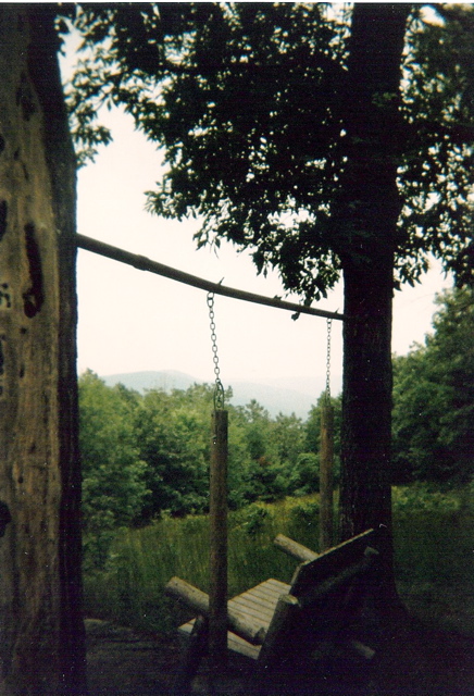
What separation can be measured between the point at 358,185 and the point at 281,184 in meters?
0.67

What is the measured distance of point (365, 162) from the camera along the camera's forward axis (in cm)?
464

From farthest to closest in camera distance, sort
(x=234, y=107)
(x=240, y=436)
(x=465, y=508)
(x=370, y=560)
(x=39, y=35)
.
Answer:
(x=240, y=436)
(x=465, y=508)
(x=234, y=107)
(x=370, y=560)
(x=39, y=35)

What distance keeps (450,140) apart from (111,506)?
17.4 feet

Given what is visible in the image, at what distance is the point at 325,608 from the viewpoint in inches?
123

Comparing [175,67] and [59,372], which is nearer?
[59,372]

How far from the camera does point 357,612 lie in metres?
3.66

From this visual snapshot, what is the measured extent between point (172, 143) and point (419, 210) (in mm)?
2295

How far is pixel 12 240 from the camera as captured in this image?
162 cm

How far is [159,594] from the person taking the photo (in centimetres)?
558

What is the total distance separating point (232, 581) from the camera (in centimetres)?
564

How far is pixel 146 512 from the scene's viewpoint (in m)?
12.1

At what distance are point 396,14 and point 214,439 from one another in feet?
14.3

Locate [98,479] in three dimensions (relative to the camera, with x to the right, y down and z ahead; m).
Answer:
(-1.64, 1.55, 6.64)

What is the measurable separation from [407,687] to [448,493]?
27.1 feet

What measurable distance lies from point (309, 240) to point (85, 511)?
4186 millimetres

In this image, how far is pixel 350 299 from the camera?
16.3ft

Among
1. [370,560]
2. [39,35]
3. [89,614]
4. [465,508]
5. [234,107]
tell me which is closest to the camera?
[39,35]

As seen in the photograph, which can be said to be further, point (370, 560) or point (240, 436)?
point (240, 436)

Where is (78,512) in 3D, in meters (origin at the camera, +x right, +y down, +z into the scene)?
(-0.50, 0.52, 1.78)

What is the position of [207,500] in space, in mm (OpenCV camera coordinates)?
(-617, 3152, 11617)

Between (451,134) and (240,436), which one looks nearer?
(451,134)

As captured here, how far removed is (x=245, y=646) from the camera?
3.20 meters
